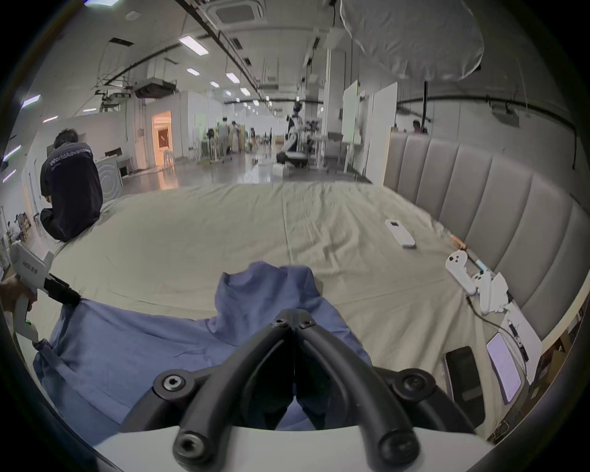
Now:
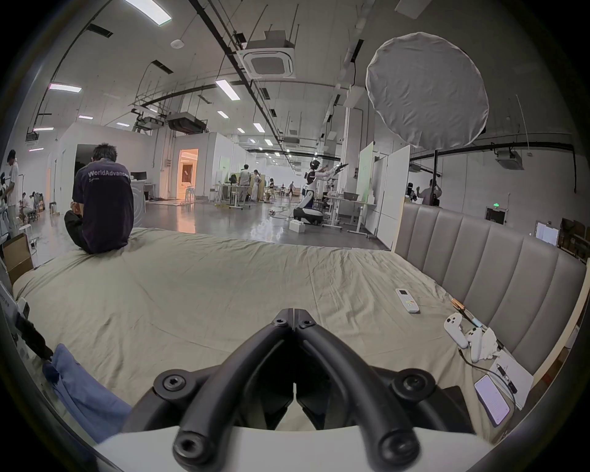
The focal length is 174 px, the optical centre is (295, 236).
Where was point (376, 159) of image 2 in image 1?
[361, 99]
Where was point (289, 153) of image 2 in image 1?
[268, 101]
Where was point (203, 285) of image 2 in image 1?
[163, 235]
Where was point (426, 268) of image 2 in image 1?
[419, 201]
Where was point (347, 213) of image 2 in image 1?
[334, 154]
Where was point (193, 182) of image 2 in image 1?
[170, 146]
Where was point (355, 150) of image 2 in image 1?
[339, 91]
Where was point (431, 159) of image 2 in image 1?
[421, 102]
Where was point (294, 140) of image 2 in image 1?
[273, 86]
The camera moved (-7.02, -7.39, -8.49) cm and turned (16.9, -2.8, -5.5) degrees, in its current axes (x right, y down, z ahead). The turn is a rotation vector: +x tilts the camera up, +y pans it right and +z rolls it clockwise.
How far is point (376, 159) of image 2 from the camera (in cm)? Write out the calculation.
Match in image 1: (361, 99)
Lens distortion: too large to triangulate
Depth ~ 381.6 cm
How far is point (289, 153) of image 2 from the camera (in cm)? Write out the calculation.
Match in image 1: (268, 101)
Lens distortion: too large to triangulate
Depth ~ 676.9 cm
